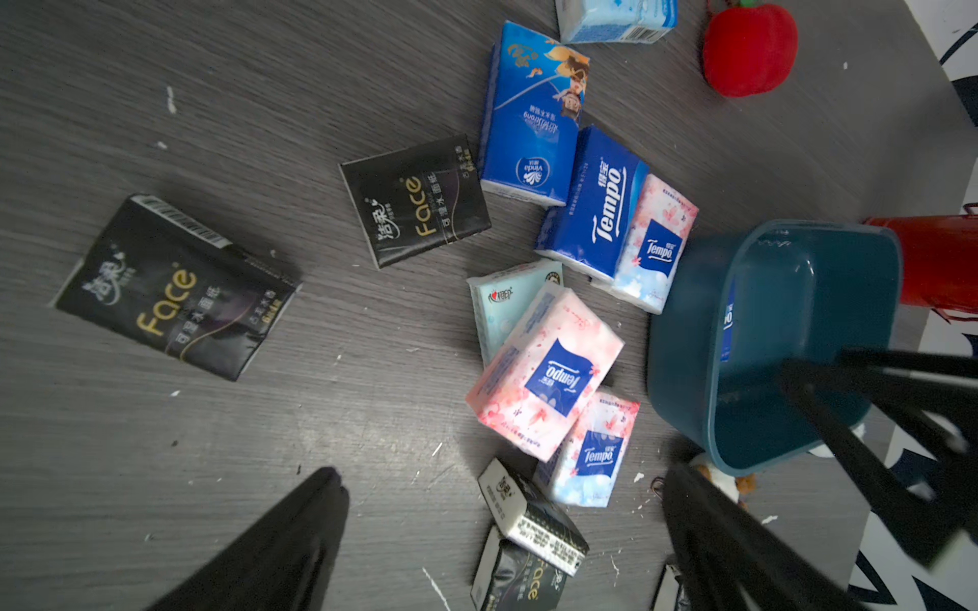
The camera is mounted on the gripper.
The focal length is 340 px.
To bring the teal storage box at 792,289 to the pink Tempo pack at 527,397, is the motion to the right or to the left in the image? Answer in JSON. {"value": "left"}
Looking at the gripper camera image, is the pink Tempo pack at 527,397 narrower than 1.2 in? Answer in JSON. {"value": false}
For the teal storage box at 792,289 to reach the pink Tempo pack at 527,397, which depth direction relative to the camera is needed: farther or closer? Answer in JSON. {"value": "closer"}
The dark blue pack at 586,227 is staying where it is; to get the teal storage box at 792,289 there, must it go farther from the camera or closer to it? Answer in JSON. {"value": "closer"}
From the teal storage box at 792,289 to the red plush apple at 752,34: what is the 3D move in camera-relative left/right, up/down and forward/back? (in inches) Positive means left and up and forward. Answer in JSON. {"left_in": 4.5, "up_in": 6.3, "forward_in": -4.0}
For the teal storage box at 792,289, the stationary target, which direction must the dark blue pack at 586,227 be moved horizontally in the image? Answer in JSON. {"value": "right"}
